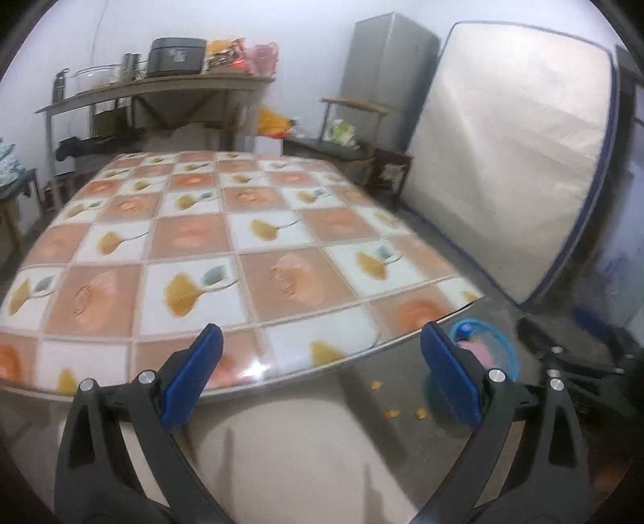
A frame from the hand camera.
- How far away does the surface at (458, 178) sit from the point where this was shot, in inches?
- Looks like 57.3 in.
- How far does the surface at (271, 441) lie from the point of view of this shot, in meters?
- That's 0.130 m.
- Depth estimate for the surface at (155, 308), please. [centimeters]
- Its depth is about 16.6 cm.
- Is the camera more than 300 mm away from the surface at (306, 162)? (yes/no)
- Yes
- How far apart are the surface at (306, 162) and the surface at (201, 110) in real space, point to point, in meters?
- It comes to 1.497 m.
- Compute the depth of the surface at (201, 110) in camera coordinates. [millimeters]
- About 1466 mm.
